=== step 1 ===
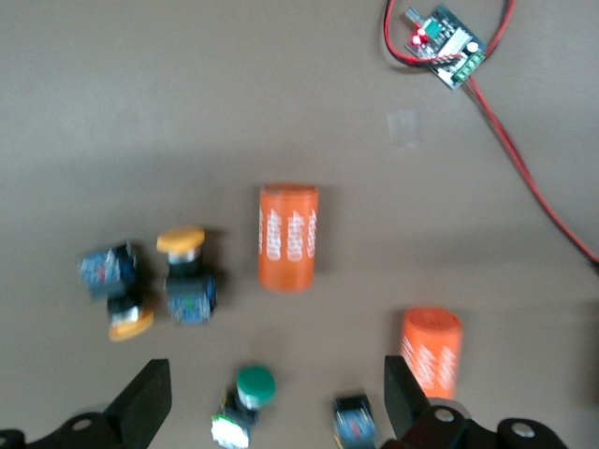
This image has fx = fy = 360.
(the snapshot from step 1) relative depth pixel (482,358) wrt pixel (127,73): 2.2 inches
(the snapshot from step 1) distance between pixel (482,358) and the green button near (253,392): 8.6 inches
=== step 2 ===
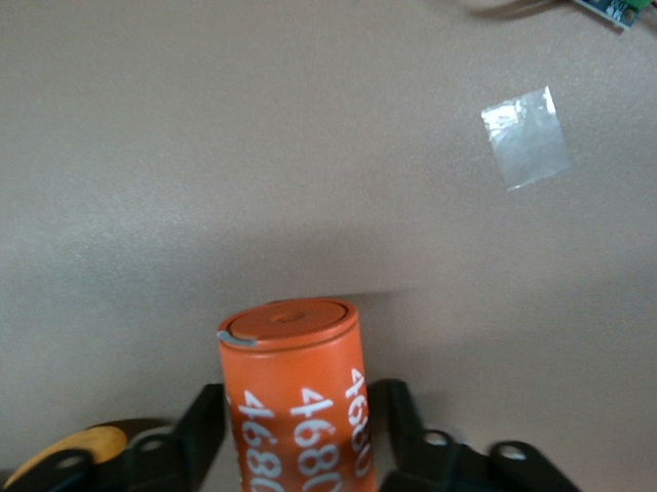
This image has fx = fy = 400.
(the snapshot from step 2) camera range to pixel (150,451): 4.3 inches
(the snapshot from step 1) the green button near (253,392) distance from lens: 12.9 inches
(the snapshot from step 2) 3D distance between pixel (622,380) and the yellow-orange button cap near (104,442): 7.7 inches
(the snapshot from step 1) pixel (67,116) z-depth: 11.7 inches
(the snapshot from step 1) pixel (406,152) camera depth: 11.5 inches
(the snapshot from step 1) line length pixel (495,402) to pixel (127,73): 17.6 inches
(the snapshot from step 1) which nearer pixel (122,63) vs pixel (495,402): pixel (122,63)
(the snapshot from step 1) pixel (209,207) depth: 12.4 inches
